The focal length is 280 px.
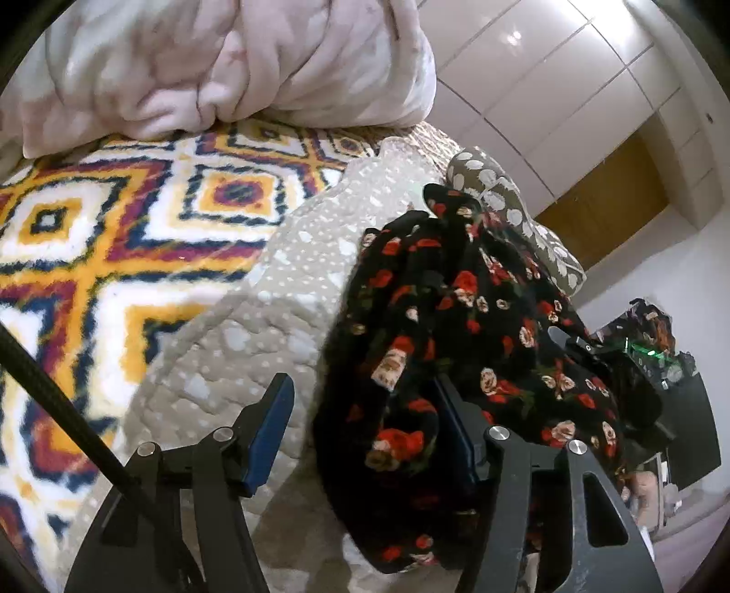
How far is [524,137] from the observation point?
5.091 feet

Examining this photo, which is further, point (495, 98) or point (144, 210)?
point (495, 98)

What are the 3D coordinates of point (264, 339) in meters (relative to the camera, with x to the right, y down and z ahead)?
(-0.052, 0.017, 0.140)

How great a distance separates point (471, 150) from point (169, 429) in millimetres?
636

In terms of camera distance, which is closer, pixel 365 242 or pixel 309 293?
pixel 309 293

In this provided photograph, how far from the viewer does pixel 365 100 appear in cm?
29.0

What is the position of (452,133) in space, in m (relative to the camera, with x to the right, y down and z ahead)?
(0.647, -1.257, 1.705)

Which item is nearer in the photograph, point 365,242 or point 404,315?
point 404,315

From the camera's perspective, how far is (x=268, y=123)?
280 mm

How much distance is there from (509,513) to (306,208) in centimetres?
22.8

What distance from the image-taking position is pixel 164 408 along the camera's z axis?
0.305 ft

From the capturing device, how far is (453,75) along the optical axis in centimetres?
139.2

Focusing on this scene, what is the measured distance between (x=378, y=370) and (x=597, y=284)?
3545 mm

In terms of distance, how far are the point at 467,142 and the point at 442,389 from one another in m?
2.16

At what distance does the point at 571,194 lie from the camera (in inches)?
84.08

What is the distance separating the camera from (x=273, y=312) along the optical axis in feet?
0.50

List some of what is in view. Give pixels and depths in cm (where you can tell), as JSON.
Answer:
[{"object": "pink-white duvet", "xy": [227, 59]}, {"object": "beige quilted bedspread", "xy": [273, 319], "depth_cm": 15.0}]

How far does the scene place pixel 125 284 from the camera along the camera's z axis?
0.11 meters
